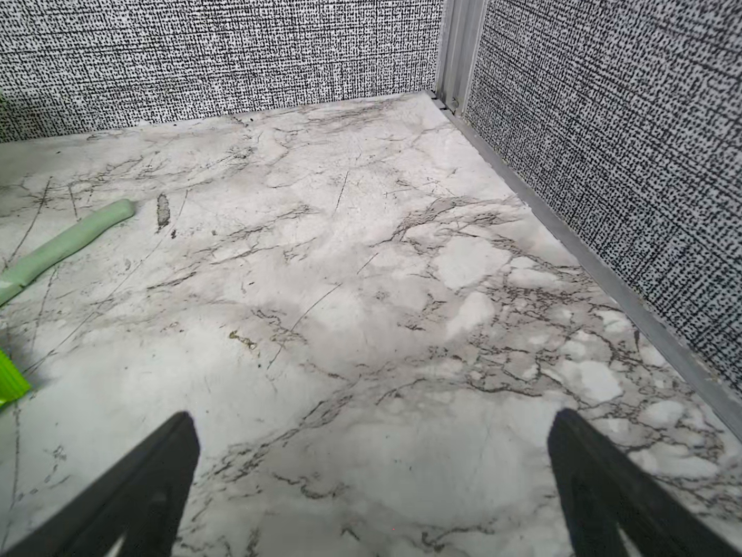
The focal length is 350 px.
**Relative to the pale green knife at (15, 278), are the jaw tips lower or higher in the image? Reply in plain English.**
The jaw tips are lower in the image.

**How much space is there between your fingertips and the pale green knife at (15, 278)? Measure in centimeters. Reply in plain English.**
About 27.0 centimetres straight-line.

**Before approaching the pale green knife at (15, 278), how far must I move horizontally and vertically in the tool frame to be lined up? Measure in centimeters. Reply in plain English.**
Shift 23.4 centimetres left and 4.0 centimetres down.

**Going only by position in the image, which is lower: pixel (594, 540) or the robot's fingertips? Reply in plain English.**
In the image, pixel (594, 540) appears lower than the robot's fingertips.

